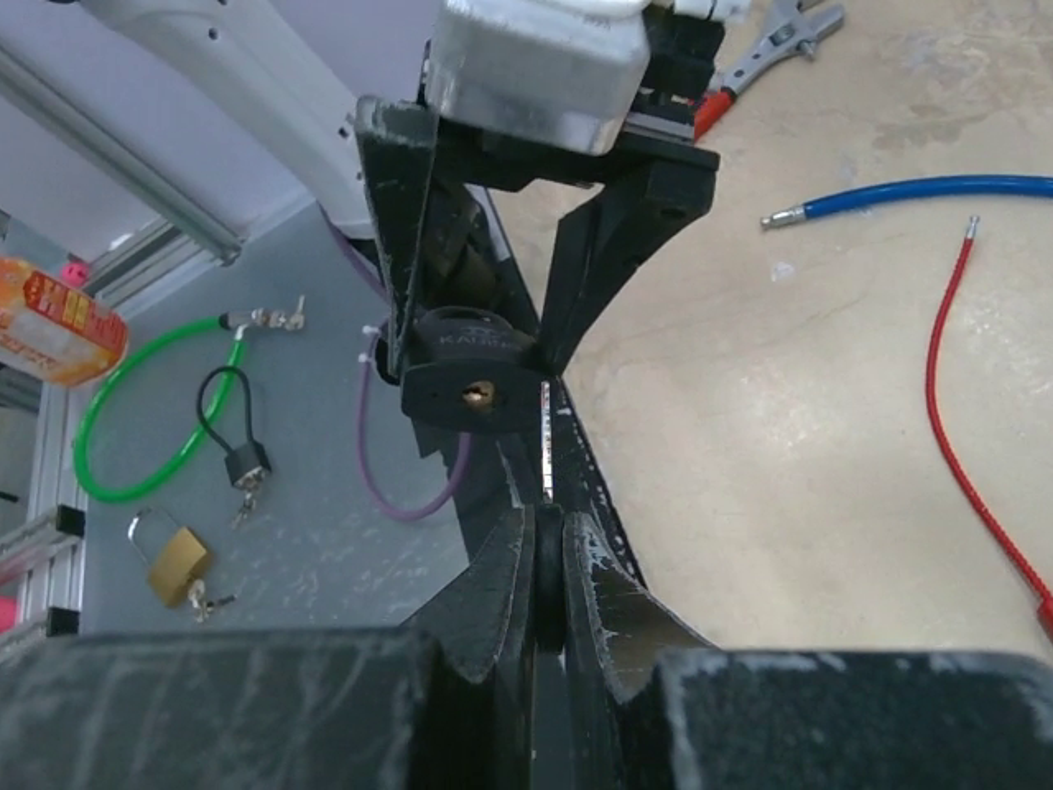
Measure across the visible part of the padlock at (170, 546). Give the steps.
Real span ≈ 5.1 cm
Endpoints: (148, 569), (189, 528)
Span in the image = sqrt((189 - 148)^2 + (569 - 528)^2) = 58 px
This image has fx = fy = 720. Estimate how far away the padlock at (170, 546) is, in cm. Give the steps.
Depth = focal length * real span / span in the image = 720 * 5.1 / 58 = 63.3 cm
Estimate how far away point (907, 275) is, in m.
0.477
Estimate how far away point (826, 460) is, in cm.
44.8
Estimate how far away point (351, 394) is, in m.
0.631
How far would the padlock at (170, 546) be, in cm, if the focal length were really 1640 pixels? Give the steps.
Depth = focal length * real span / span in the image = 1640 * 5.1 / 58 = 144.2 cm
